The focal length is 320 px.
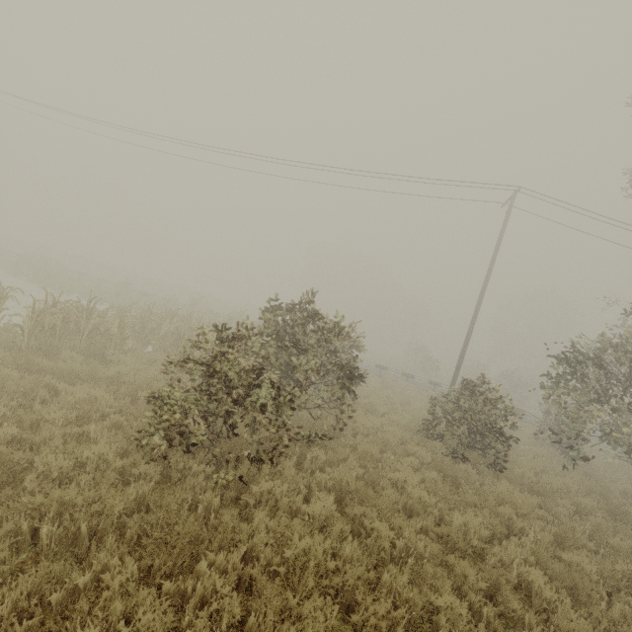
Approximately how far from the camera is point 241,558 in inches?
166

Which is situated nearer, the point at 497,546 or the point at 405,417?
the point at 497,546

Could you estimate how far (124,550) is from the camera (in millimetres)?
3670

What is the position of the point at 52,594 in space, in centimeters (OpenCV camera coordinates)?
(-251, 266, 301)

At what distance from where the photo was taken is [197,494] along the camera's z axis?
192 inches

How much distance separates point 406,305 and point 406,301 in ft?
2.99

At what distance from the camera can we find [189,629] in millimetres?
3045

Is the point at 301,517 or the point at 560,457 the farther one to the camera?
the point at 560,457

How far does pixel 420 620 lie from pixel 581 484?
34.2 ft

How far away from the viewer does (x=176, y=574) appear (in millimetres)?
3822

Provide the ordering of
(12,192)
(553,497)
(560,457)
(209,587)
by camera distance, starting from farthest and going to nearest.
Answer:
(12,192) > (560,457) > (553,497) > (209,587)

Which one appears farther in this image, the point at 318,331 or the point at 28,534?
the point at 318,331

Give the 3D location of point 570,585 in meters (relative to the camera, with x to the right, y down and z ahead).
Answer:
(4.11, 4.35, 5.11)

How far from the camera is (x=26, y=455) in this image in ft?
16.2

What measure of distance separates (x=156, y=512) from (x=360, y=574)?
2732mm

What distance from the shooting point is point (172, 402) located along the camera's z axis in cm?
521

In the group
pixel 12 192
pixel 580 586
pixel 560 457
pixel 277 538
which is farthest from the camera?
pixel 12 192

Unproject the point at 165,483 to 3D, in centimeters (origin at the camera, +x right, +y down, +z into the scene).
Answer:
(-257, 285, 538)

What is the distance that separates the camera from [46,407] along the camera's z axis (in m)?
6.46

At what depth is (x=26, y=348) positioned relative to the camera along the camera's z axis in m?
8.24
